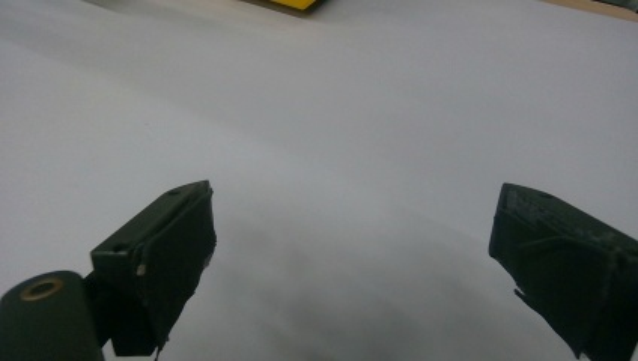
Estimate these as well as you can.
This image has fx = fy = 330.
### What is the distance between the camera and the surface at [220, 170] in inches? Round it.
6 in

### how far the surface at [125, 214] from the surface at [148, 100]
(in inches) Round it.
3 in

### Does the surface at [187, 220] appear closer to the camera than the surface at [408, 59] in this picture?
yes

